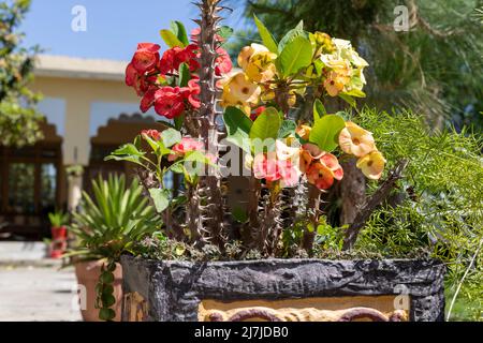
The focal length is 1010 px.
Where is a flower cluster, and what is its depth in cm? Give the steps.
Position in the image: (318, 74)
Edges: (222, 87), (367, 63)
Apparent size = √((367 - 222)² + (87 - 63)²) = 147 px
Actual size ≈ 23.1 cm
Depth = focal length × actual size / apparent size = 1010 × 23.1 / 147 = 158.7 cm
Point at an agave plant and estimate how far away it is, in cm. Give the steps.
Position in the image: (112, 220)
Edges: (76, 255), (142, 188)
Apparent size = √((142 - 76)² + (255 - 188)²) = 94 px
Actual size ≈ 28.6 cm
Depth = focal length × actual size / apparent size = 1010 × 28.6 / 94 = 307.3 cm
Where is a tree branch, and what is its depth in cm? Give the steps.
Position in the image: (374, 204)
Edges: (342, 249), (406, 160)
Apparent size = √((406 - 342)² + (249 - 160)²) = 110 px
Actual size ≈ 16.8 cm
Depth = focal length × actual size / apparent size = 1010 × 16.8 / 110 = 154.3 cm
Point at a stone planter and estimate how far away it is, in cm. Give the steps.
Position in the image: (282, 292)
Edges: (125, 292), (443, 295)
Apparent size = √((443 - 125)² + (295 - 292)²) = 318 px
Actual size ≈ 46.0 cm
Depth = focal length × actual size / apparent size = 1010 × 46.0 / 318 = 146.1 cm
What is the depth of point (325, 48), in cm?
160.7
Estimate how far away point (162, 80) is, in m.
1.66
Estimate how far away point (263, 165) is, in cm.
146.9
